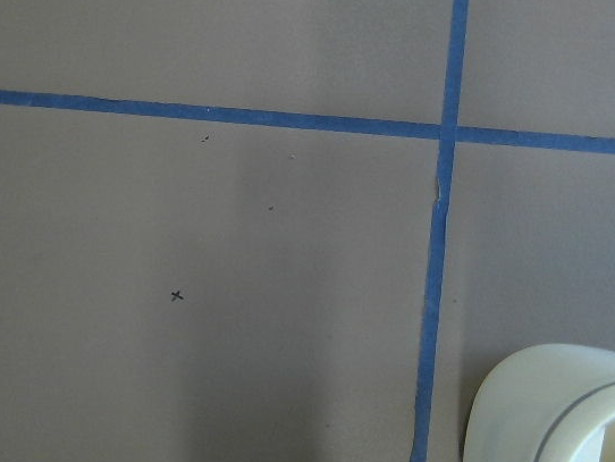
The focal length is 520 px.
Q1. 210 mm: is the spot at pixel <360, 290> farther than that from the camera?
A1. yes

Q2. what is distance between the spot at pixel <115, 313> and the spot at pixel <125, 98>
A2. 149 mm

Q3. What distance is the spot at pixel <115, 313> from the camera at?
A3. 356 mm

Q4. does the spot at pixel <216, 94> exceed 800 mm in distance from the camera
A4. no

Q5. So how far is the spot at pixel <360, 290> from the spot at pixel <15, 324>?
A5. 238 mm

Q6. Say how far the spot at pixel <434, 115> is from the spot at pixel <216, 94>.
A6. 148 mm

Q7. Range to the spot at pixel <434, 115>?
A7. 348 mm

